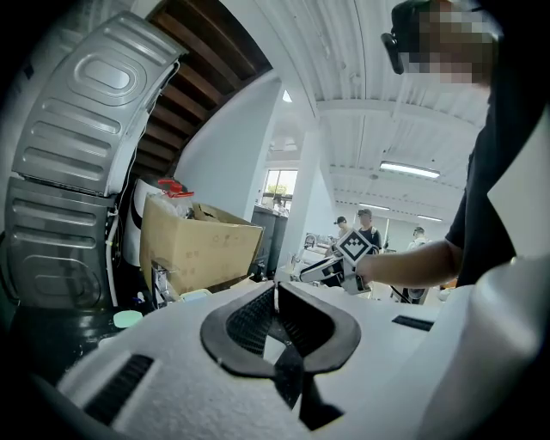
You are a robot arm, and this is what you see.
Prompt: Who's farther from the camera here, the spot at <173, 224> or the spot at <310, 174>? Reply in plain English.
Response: Of the spot at <173, 224> and the spot at <310, 174>, the more remote from the camera is the spot at <310, 174>.

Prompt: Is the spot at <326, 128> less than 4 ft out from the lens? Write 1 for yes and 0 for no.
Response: 0

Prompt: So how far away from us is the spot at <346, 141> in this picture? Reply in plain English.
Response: The estimated depth of the spot at <346, 141> from the camera is 6.7 ft.

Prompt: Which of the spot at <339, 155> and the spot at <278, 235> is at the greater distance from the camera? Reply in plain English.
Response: Between the spot at <339, 155> and the spot at <278, 235>, the more distant from the lens is the spot at <339, 155>.

